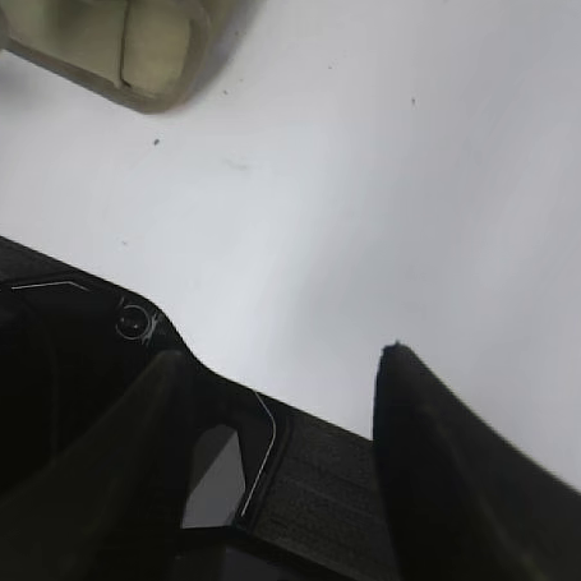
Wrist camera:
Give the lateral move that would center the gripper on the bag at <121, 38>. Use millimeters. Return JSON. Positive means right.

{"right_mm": -77}

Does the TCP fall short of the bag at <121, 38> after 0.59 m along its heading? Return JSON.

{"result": false}

